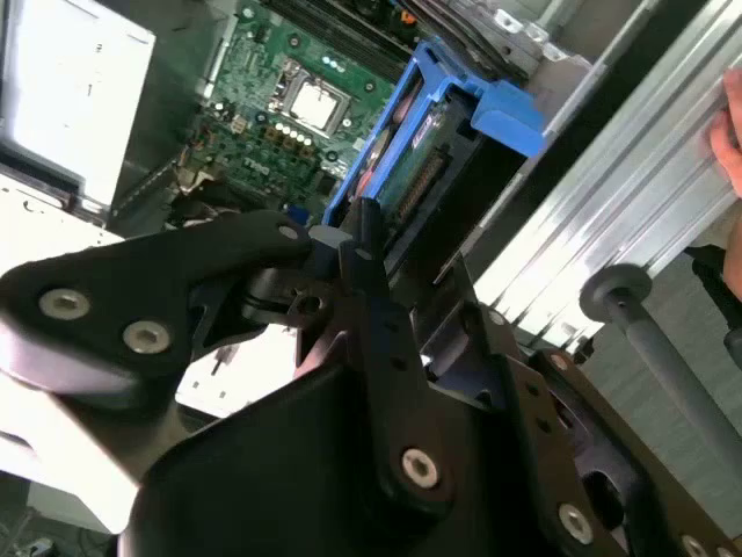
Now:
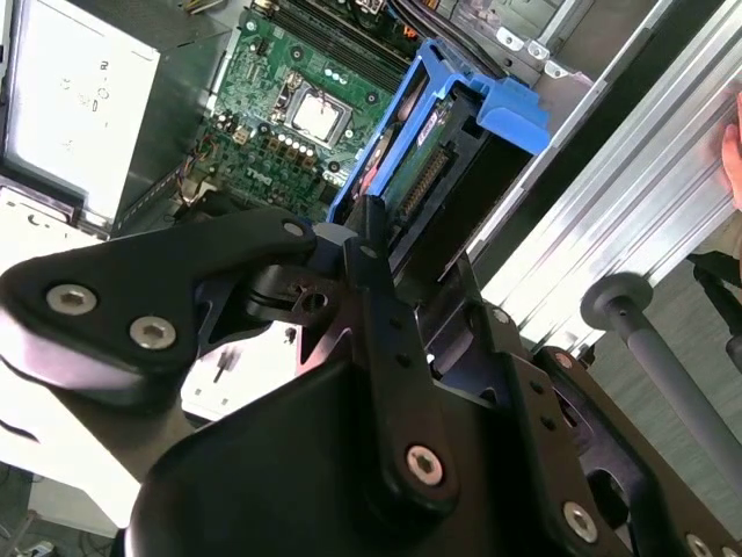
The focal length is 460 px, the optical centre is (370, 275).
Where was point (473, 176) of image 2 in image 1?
moved
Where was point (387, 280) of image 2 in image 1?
on the gripper
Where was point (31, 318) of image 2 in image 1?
on the gripper
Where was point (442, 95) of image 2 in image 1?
moved
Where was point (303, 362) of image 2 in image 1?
on the gripper
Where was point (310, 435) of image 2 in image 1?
on the gripper
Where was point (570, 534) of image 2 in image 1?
on the gripper
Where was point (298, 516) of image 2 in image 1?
on the gripper
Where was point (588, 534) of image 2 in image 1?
on the gripper
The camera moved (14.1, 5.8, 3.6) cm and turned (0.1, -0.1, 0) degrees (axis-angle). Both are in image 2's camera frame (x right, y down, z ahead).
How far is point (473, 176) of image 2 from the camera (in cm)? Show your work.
Match in image 1: it moved, so can't triangulate
Depth ≈ 12.6 cm
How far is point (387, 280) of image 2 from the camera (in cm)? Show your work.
Match in image 1: it moves with the camera, so can't triangulate
Depth ≈ 10.8 cm
